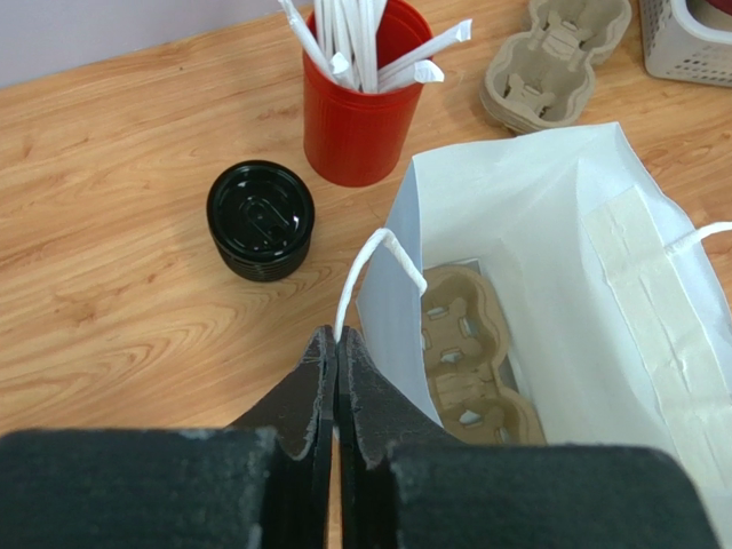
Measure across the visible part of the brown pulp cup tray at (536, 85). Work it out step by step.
Physical size ≈ 9.3 cm
Opposite edges: (514, 35), (594, 78)
Size in the image = √((594 − 514)² + (78 − 35)²) = 91 px
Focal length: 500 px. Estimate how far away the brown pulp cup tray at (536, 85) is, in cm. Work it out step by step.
Depth = focal length × physical size ÷ size in the image = 500 × 9.3 ÷ 91 = 51.1 cm
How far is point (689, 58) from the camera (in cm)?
53.7
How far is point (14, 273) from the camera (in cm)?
47.2
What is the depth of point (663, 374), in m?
0.26
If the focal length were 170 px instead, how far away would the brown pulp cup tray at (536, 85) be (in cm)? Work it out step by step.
Depth = focal length × physical size ÷ size in the image = 170 × 9.3 ÷ 91 = 17.4 cm
